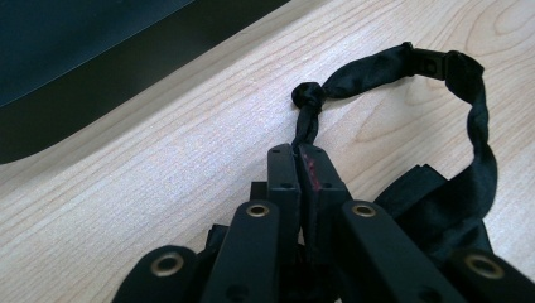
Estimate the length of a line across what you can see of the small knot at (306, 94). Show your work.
Physical size ~ 1.5 cm
Edge pixels: (293, 91), (325, 99)
Size in the image = sqrt((325 - 293)**2 + (99 - 91)**2) = 33 px
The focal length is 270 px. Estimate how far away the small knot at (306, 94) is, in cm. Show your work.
Depth = focal length * physical size / size in the image = 270 * 1.5 / 33 = 12.3 cm
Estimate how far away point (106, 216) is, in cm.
11.0
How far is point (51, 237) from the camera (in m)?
0.11
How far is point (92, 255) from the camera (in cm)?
10.5
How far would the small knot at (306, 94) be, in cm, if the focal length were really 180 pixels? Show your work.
Depth = focal length * physical size / size in the image = 180 * 1.5 / 33 = 8.2 cm
